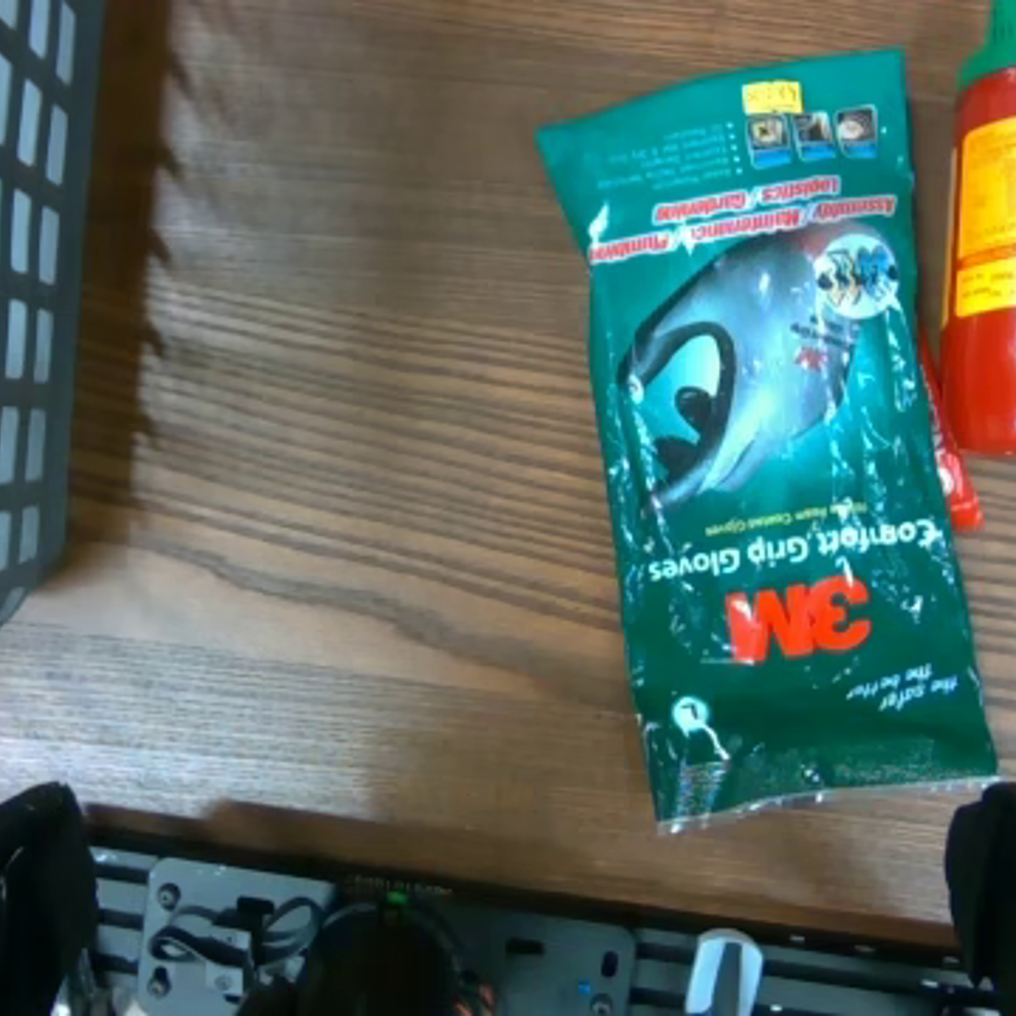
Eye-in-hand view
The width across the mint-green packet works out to 0.12 m.
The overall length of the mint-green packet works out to 0.28 m.
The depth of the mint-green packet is 0.34 m.
